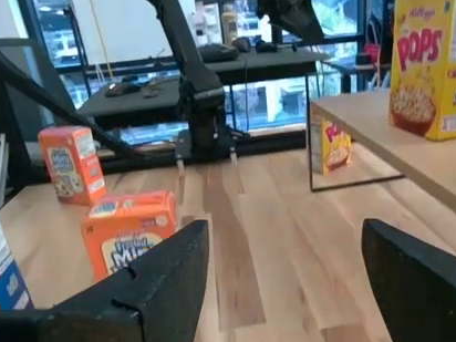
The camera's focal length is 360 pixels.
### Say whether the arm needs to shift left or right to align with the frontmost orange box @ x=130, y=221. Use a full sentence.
Relative to the gripper, the frontmost orange box @ x=130, y=221 is on the left.

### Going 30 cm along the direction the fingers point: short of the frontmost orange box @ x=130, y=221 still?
no

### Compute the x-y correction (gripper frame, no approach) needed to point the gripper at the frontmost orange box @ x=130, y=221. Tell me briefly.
Shift 11.4 cm to the left and 8.5 cm down.

